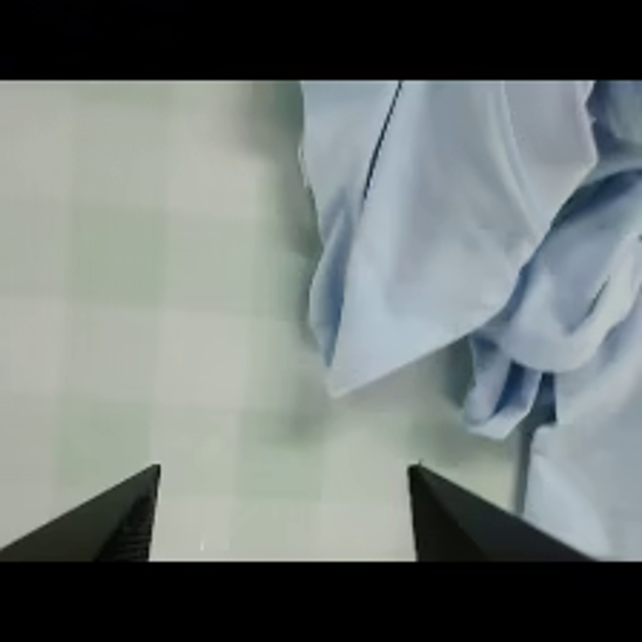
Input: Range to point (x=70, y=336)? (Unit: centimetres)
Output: About 28.8 centimetres from the camera.
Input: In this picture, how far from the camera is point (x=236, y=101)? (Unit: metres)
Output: About 0.281 metres from the camera.
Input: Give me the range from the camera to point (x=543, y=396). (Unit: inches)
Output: It's about 12.6 inches away.
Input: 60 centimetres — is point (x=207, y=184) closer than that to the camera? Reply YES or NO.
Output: YES
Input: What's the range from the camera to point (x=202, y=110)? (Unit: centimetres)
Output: Roughly 28.0 centimetres from the viewpoint.
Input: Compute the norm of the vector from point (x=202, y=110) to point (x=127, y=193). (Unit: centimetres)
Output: I'd say 4.8 centimetres.
